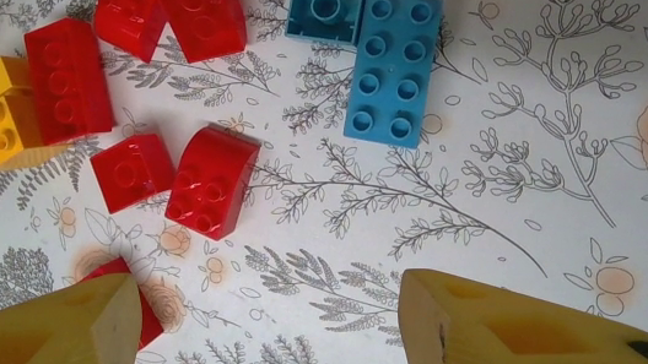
**Question:** Which half of the photo would you search to find the small red plastic brick near x=209, y=185, right or left?
**Answer:** Left

**Question:** To touch the blue brick near x=400, y=25 and then the small red plastic brick near x=209, y=185, should the gripper travel to the left or right?
**Answer:** Left

